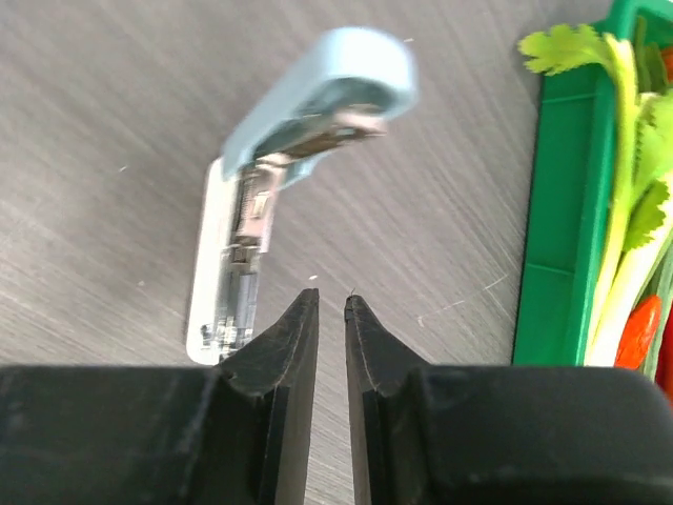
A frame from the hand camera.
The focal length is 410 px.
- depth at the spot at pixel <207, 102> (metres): 0.195
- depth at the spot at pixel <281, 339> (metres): 0.097
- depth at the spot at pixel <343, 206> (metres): 0.243
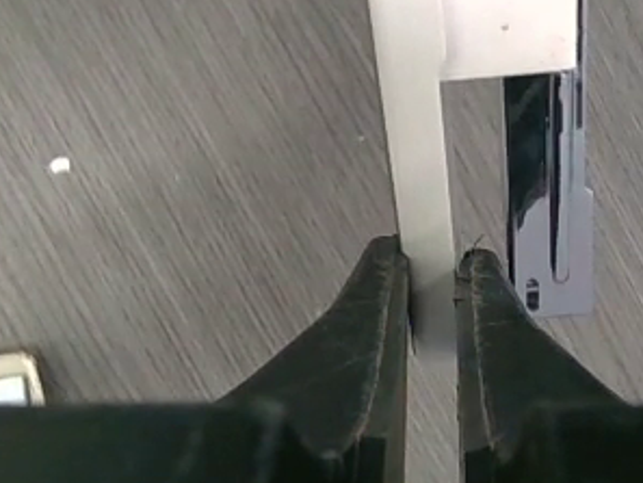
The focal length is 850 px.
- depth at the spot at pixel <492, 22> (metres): 0.109
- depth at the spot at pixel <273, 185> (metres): 0.252
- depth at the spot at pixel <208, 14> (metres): 0.249
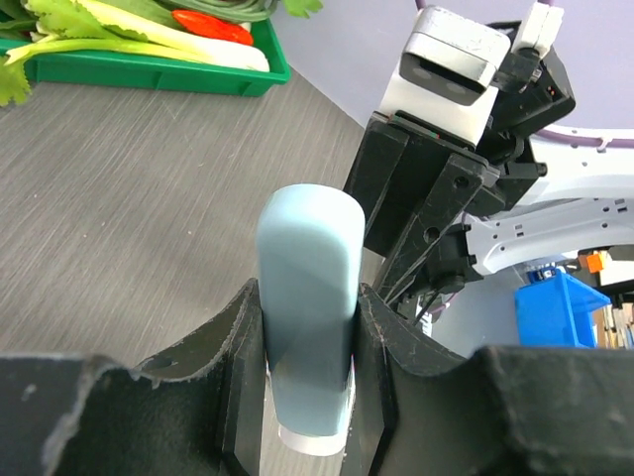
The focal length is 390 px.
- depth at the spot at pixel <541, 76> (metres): 0.231
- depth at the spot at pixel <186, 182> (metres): 0.477
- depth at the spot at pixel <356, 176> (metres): 0.221
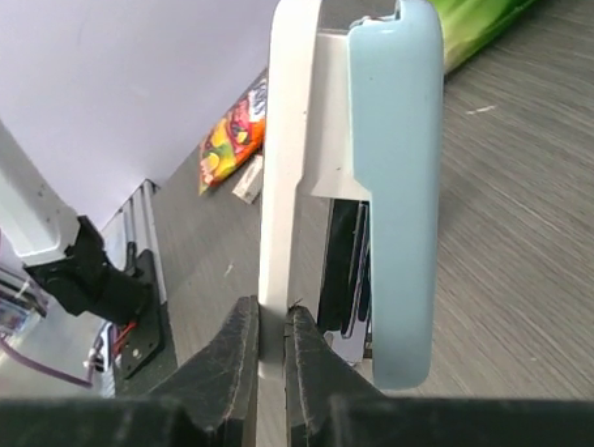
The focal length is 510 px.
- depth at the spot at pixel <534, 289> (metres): 0.308
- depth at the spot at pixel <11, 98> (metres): 0.766
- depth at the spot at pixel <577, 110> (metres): 0.358
